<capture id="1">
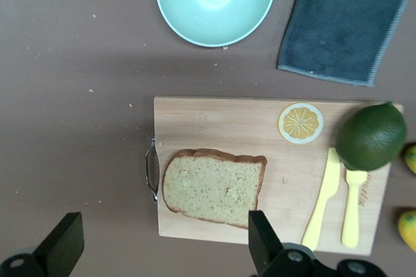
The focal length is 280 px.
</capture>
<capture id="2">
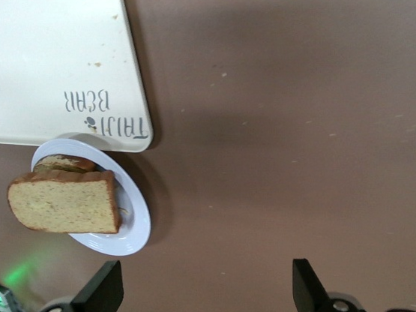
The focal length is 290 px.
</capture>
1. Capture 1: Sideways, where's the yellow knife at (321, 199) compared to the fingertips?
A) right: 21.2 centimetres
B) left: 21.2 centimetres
A
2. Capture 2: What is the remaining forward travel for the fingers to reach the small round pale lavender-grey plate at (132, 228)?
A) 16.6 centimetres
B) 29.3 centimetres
B
